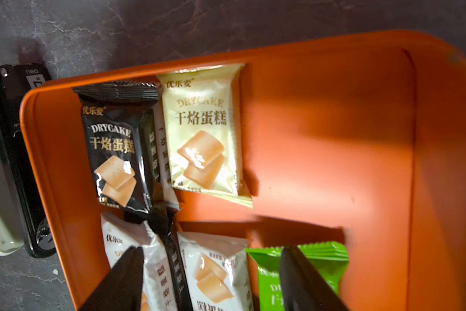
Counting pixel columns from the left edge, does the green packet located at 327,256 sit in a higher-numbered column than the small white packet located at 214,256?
yes
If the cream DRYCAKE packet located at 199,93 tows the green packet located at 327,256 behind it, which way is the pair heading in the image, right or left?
left
